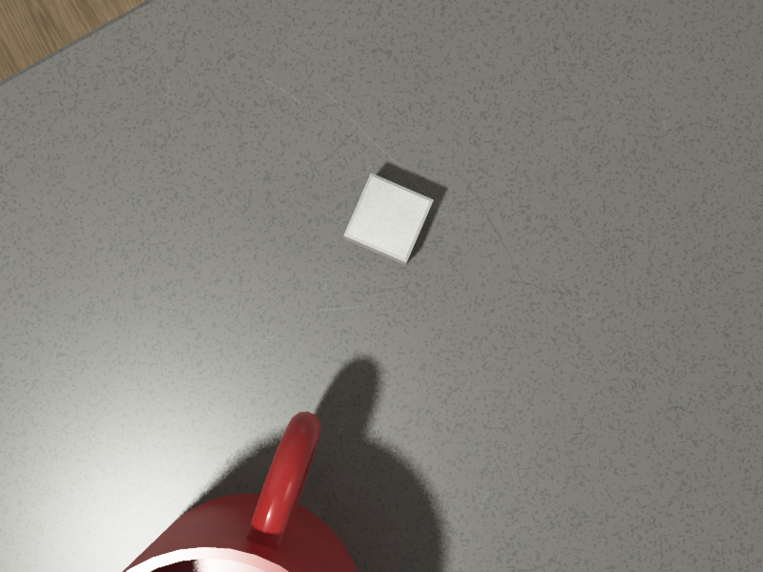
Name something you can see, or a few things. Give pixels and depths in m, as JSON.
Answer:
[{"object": "block", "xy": [387, 218], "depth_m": 0.440}]

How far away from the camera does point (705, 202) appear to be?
463mm

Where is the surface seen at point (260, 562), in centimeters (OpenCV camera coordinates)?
(-3.2, 7.5, 34.9)

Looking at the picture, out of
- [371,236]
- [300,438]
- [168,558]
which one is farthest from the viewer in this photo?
[371,236]

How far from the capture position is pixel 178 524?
0.42m

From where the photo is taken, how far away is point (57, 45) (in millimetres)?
1243

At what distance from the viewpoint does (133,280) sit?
1.517ft

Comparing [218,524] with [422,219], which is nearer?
[218,524]

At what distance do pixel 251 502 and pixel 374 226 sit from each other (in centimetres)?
10.2

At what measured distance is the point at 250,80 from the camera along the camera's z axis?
464 mm

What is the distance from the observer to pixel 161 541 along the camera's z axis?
38.5 centimetres

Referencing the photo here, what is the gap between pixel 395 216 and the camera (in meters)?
0.44

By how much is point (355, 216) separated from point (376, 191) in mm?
11

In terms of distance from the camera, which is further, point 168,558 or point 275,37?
point 275,37

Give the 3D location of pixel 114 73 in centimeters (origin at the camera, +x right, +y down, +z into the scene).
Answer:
(-9.5, -7.6, 46.5)

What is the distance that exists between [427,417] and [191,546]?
0.13m

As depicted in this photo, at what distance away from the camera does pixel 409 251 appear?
440 mm
